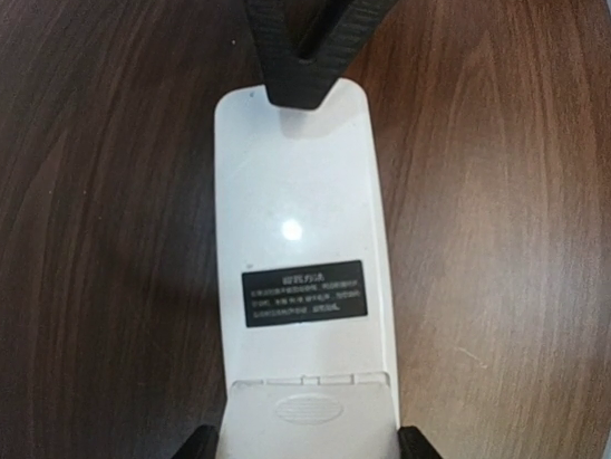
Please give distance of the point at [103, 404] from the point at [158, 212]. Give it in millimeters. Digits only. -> 82
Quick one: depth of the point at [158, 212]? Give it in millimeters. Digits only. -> 139
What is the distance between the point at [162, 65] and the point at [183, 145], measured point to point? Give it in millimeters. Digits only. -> 46
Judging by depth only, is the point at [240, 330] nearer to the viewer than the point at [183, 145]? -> Yes
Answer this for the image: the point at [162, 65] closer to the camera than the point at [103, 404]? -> No
